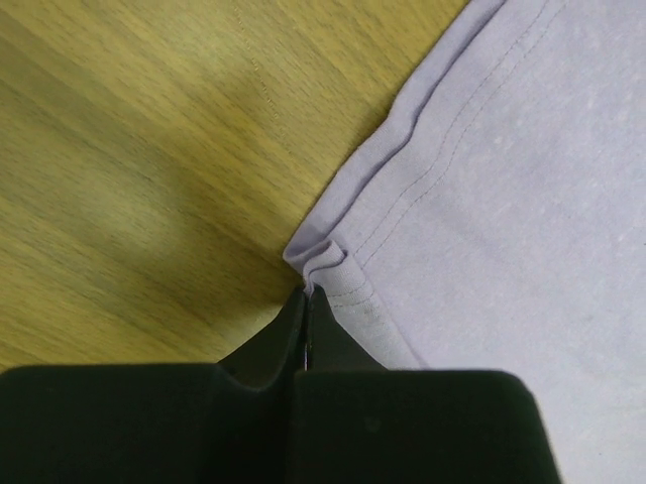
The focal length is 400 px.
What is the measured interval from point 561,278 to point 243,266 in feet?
0.50

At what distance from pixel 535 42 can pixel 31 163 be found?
0.18 meters

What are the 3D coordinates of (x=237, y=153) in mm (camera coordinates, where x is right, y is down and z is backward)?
(-29, -31, -130)

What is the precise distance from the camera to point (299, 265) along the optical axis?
5.75 inches

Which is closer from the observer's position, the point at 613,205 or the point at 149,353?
the point at 149,353

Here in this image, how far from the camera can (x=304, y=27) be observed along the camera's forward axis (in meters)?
0.12

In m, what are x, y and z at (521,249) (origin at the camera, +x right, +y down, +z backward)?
(0.089, 0.001, -0.178)

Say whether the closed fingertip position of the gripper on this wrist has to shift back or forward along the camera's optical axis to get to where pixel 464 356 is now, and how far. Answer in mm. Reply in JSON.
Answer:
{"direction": "forward", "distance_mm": 41}

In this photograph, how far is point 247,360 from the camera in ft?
0.27

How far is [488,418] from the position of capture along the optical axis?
0.100ft

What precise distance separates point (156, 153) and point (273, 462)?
0.10 meters

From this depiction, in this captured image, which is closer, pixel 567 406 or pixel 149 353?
pixel 149 353

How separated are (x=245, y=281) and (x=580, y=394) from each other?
8.00 inches

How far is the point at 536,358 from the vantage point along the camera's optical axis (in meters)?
0.20

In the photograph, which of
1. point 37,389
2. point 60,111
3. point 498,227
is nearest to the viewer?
point 37,389

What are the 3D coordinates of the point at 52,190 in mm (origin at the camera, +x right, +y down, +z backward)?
(-83, -17, -119)

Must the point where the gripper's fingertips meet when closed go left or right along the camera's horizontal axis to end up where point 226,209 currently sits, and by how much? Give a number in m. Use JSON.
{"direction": "left", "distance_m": 0.027}

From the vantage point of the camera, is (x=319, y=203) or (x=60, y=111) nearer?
(x=60, y=111)

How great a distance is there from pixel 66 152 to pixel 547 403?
9.95 inches

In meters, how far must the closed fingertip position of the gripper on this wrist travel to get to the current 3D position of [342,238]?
0.03

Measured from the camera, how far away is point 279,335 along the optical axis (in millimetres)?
97

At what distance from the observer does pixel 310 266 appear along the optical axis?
147 mm

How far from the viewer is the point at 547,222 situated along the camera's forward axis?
0.582 feet

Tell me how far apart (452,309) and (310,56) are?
0.12 m

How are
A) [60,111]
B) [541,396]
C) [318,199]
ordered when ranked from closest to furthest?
1. [60,111]
2. [318,199]
3. [541,396]

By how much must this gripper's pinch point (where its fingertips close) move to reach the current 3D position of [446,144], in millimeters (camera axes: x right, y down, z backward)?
(53, -58, -3)

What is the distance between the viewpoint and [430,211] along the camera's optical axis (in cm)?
15.8
